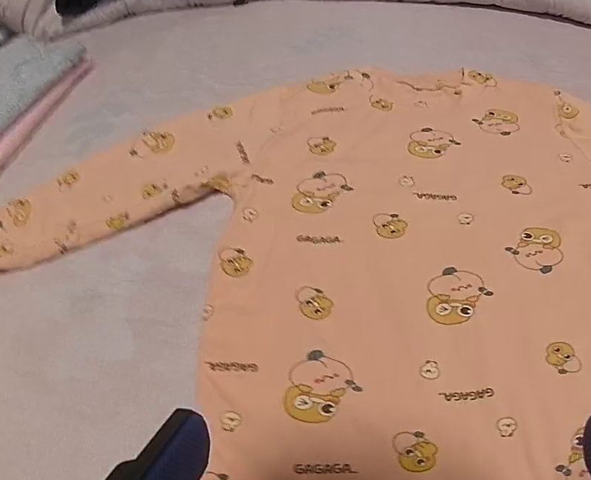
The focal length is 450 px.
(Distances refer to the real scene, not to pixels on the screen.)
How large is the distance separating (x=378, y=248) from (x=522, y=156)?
0.164 m

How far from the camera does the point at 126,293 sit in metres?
0.327

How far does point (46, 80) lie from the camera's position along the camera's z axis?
19.26 inches

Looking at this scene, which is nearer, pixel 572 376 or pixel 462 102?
pixel 572 376

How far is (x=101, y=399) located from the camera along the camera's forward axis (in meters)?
0.277

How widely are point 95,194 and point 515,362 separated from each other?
37.8cm

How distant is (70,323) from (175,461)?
26.9 centimetres

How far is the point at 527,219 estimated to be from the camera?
307 millimetres

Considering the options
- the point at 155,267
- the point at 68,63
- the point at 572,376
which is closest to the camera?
the point at 572,376

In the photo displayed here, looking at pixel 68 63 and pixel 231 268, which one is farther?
pixel 68 63

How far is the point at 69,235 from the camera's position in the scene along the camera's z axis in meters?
0.371

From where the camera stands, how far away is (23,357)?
306 mm

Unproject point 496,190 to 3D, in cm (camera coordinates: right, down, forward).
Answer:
(15.6, -4.2, 33.0)

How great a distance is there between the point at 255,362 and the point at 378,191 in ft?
0.519

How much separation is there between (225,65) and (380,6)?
23.2 cm

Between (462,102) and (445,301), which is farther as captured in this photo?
(462,102)

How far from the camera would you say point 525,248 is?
29.2 centimetres

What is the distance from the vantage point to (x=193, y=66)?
515 millimetres

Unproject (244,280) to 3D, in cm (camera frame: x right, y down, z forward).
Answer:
(-3.5, 2.7, 31.0)

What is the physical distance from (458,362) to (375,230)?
0.371 feet

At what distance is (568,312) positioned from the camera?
25.2cm

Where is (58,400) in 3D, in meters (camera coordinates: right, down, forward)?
(-0.178, 0.106, 0.281)

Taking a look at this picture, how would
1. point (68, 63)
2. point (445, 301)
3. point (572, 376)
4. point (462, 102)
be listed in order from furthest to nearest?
point (68, 63), point (462, 102), point (445, 301), point (572, 376)
